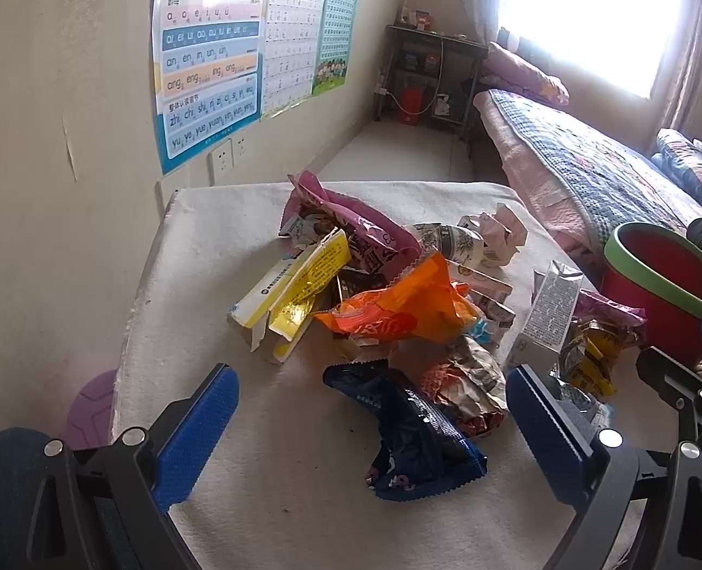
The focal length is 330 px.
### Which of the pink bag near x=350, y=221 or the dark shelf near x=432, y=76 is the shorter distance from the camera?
pink bag

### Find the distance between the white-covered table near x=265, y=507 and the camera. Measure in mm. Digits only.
168

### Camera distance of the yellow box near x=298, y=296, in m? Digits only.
0.249

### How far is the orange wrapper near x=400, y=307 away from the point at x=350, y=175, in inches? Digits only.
54.0

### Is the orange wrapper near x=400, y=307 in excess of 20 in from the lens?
No.

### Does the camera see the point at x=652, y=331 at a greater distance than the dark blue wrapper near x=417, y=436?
Yes.

